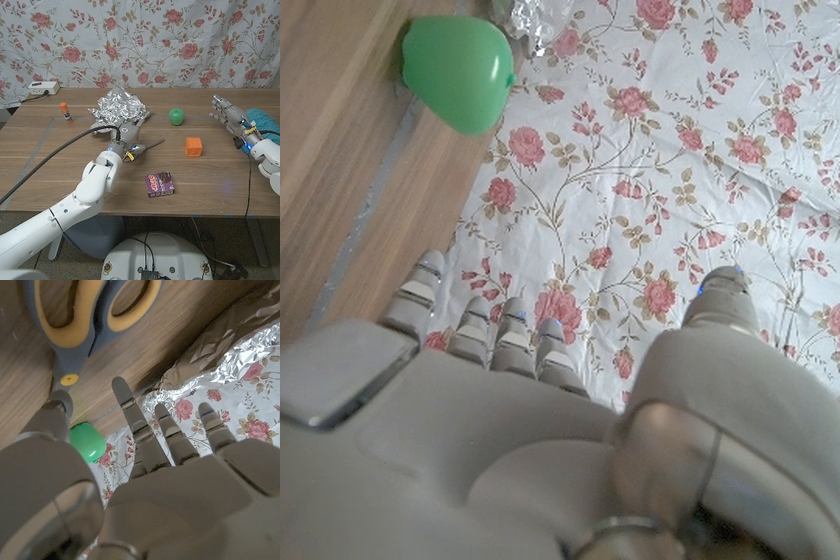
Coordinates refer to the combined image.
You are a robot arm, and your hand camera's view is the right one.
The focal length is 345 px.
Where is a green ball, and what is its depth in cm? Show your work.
Pixel: (458, 69)
Edges: (401, 75), (514, 75)
Span in the image = 514 - 401 = 113 px
Actual span ≈ 7.7 cm
Depth = focal length * actual span / span in the image = 345 * 7.7 / 113 = 23.5 cm
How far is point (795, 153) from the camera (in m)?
0.682
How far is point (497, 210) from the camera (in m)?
0.571
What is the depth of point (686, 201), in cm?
63.8
